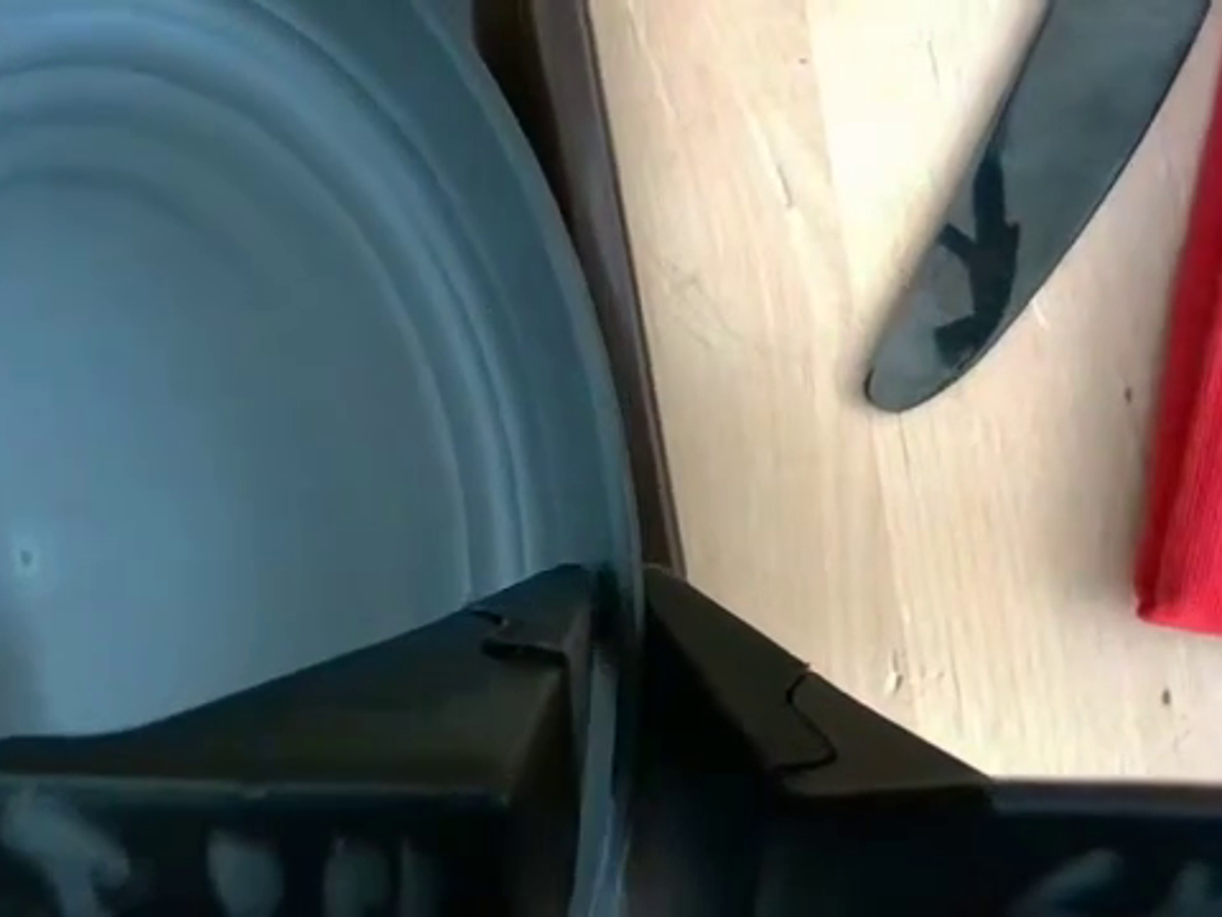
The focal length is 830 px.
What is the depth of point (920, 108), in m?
0.132
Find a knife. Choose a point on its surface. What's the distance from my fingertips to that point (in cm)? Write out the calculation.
Where the fingertips would meet: at (583, 611), depth ~ 11.0 cm
Knife: at (1106, 52), depth ~ 12.5 cm
Ahead = object depth - fingertip depth = 12.5 - 11.0 = 1.5 cm
Right of the fingertips ~ 8.2 cm
Down from the fingertips ~ -8.3 cm
Distance = sqrt(ahead**2 + right**2 + down**2) = sqrt(1.5**2 + 8.2**2 + (-8.3)**2) = 11.8 cm
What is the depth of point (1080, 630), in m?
0.130
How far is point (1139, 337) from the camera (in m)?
0.126
